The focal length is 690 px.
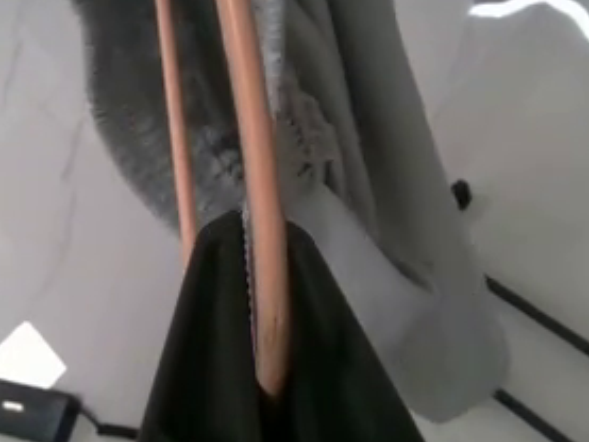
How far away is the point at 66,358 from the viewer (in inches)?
50.90

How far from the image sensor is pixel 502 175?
1.31m

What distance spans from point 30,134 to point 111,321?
0.60 metres

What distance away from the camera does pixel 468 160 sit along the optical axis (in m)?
1.34

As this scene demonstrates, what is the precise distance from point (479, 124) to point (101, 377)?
2.844 feet

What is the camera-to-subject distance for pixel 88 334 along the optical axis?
1315mm

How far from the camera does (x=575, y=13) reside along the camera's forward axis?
1433mm

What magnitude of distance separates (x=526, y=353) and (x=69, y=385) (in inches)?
31.92

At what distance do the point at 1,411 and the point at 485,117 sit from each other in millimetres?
1078

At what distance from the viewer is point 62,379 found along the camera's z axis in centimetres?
126.7

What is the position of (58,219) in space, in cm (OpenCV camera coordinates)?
(-53.4, -0.5, 148.6)

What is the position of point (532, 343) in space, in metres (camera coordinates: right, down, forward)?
(0.371, 0.195, 1.146)

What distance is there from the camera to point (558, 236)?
1.23 metres

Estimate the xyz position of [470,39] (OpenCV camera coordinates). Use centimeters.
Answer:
(34.9, -37.0, 147.8)

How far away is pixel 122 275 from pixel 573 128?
89.6cm

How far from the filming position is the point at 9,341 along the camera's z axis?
4.380 ft

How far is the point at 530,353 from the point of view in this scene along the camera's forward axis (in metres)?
1.14
